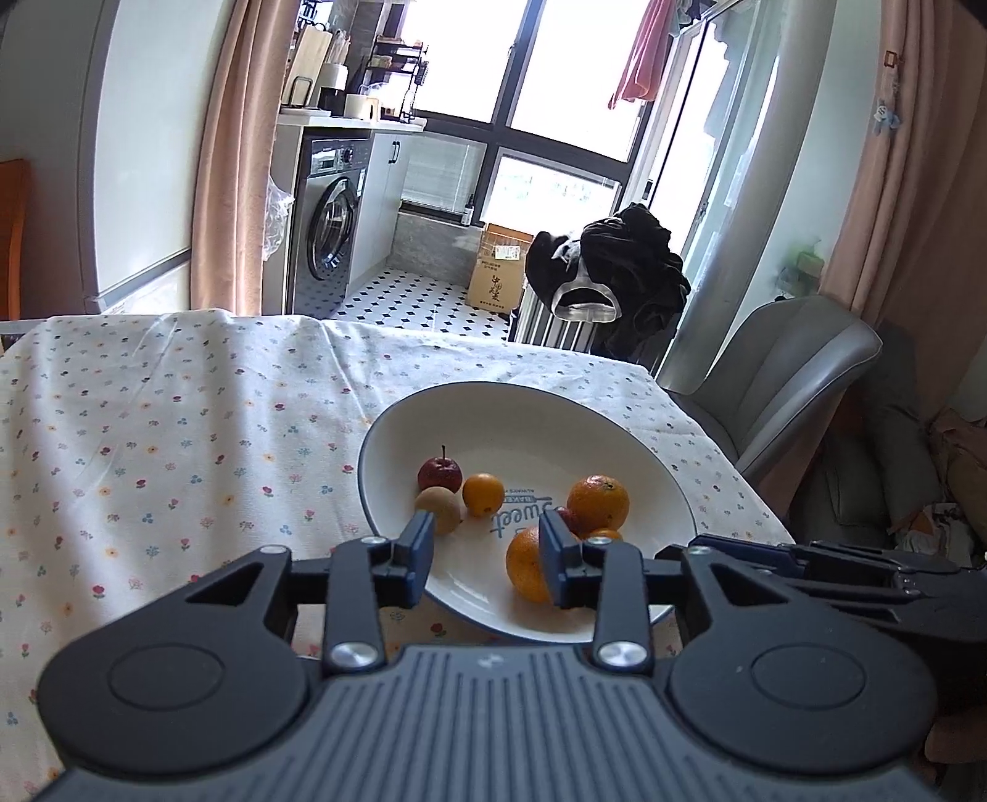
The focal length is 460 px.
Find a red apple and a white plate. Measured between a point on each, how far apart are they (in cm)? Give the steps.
Red apple: at (439, 473), depth ≈ 27.2 cm
White plate: at (524, 394), depth ≈ 34.3 cm
Difference in the image plane ≈ 7.5 cm
Depth difference = 34.3 − 27.2 = 7.1 cm
Distance = √(difference in the image plane² + depth difference²) = √(7.5² + 7.1²) = 10.3 cm
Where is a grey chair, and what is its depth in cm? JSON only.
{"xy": [789, 371], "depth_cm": 94.6}
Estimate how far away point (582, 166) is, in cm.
238.0
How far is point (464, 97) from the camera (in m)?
2.285
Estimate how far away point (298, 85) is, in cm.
119.5
